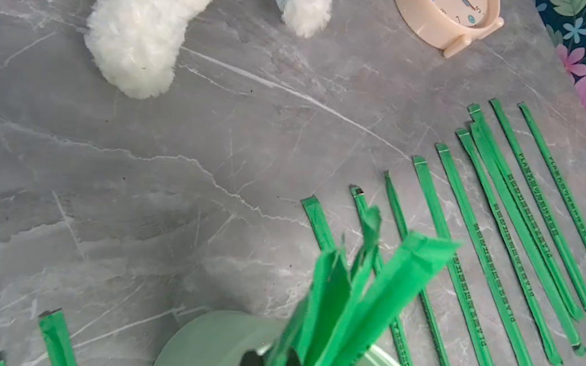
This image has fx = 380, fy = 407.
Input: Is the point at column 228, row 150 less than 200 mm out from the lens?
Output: nope
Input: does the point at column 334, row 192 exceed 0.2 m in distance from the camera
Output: yep
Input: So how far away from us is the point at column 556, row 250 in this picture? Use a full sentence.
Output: In camera coordinates, the point at column 556, row 250 has a depth of 43.2 cm.
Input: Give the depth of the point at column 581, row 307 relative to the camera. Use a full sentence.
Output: The camera sees the point at column 581, row 307 at a depth of 42.5 cm.
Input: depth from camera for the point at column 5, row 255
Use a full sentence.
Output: The point at column 5, row 255 lies at roughly 23.4 cm from the camera.
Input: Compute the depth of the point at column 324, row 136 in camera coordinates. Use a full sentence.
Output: The point at column 324, row 136 is at a depth of 34.7 cm.
